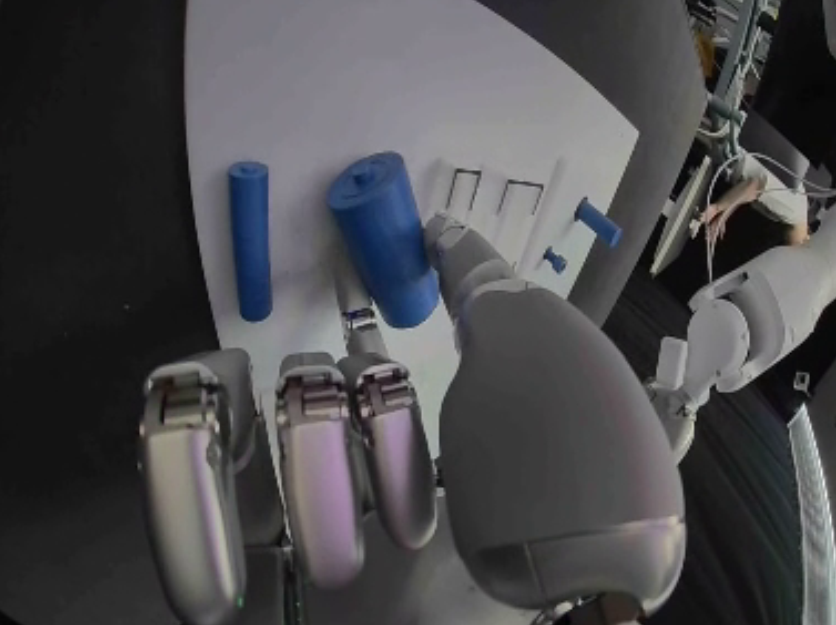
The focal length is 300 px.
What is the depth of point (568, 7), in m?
0.138
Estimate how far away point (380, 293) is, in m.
0.134
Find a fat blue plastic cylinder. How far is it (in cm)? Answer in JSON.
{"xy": [384, 236], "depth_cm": 11.5}
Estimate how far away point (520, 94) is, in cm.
15.3
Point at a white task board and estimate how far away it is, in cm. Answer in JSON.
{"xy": [347, 38], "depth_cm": 8.8}
